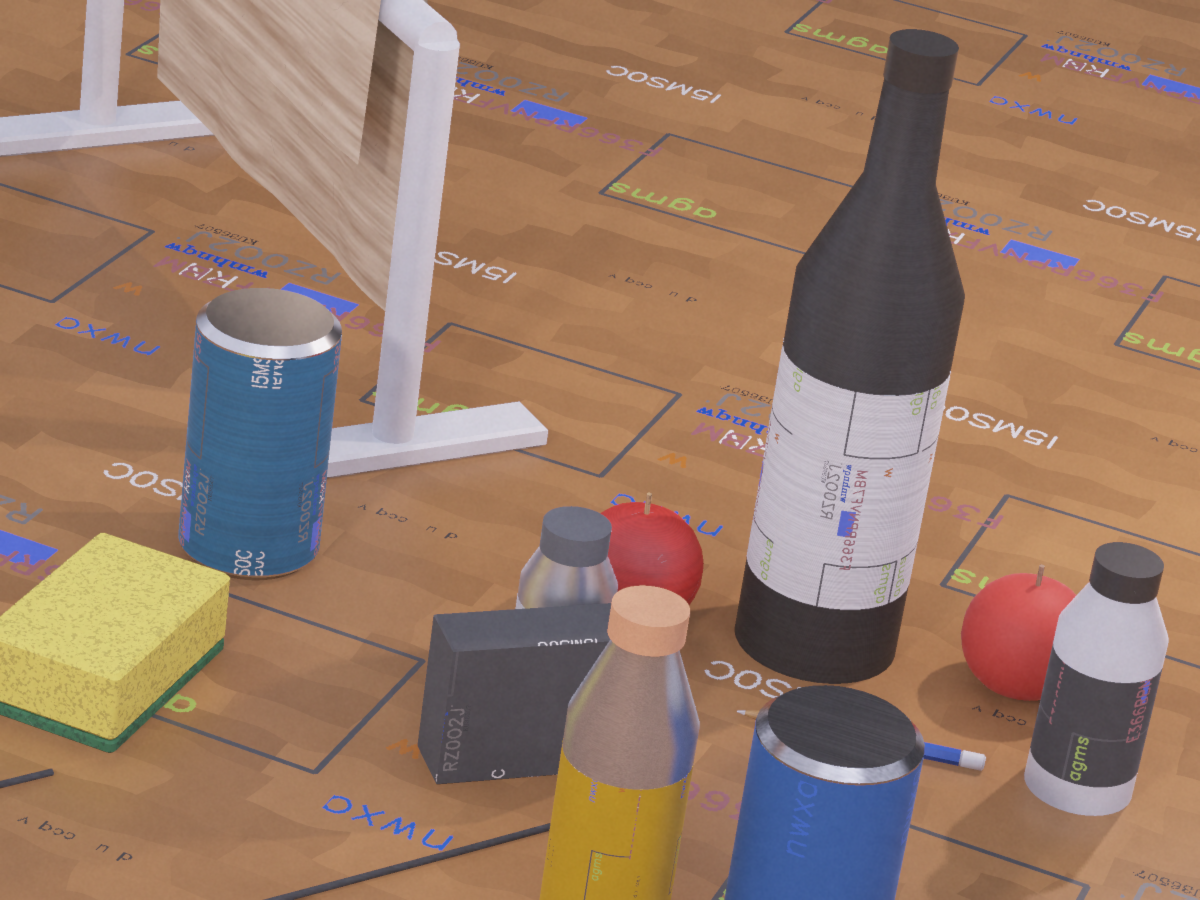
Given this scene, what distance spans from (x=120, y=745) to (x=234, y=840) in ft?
0.261

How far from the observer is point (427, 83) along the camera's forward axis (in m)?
1.679

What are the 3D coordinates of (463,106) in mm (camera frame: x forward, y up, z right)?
(2178, 208, -83)

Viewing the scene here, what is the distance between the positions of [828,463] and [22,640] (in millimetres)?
361

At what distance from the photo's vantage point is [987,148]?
2225 mm

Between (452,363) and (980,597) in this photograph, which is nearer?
(980,597)

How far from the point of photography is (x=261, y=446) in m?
1.624

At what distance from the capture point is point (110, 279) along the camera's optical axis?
1.914m

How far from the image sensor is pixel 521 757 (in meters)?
1.540

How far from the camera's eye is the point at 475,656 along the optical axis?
150.6 cm

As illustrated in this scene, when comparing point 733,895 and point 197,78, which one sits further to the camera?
point 197,78

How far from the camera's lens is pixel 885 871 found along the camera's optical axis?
1391 mm

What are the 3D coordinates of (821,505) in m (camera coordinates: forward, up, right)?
(1.605, -0.025, 0.099)

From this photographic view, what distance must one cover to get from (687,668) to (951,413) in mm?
320

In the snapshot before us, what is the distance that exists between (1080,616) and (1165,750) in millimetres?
119

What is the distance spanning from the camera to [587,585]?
1.551 metres

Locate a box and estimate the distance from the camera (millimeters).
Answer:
(505, 689), 1520 millimeters

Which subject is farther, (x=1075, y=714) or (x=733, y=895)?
(x=1075, y=714)
